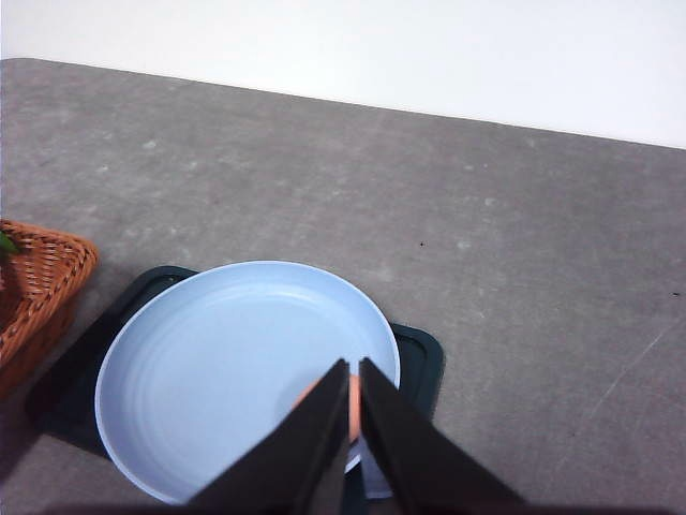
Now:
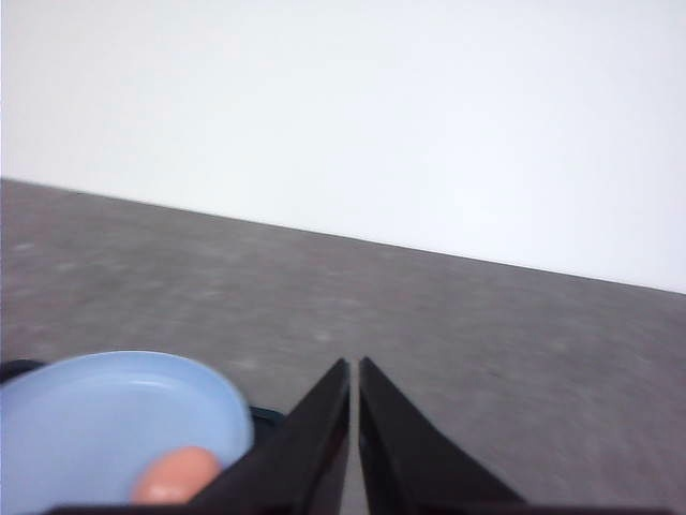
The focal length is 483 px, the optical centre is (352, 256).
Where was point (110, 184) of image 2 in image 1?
[225, 70]
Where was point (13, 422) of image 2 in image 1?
[166, 334]
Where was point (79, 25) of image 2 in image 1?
out of view
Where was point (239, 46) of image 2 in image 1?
out of view
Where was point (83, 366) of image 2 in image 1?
[225, 277]
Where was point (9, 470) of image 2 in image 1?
[167, 383]
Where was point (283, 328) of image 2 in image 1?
[419, 234]
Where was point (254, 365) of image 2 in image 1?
[392, 275]
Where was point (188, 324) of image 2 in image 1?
[319, 228]
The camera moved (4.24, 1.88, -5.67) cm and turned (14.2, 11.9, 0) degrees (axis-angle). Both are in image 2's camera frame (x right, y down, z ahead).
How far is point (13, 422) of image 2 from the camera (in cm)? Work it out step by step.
In image 1: (166, 334)
Lens distortion: small
Without the rotation = (166, 334) rotated by (-14.2, -11.9, 0) degrees = (16, 483)
Shift in y = 483 - 422 = 61 px
Pixels from centre = 483 - 256 = 227 px
Depth = (focal length * move down - pixels from centre * move ahead) / shift = (483 * 1.88 - 227 * (-5.67)) / 61 = (908.04 - (-1287.09)) / 61 = 2195.13 / 61 = 36.0 cm
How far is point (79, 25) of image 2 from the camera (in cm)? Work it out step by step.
In image 1: out of view, so can't triangulate
Estimated depth ~ 69.6 cm
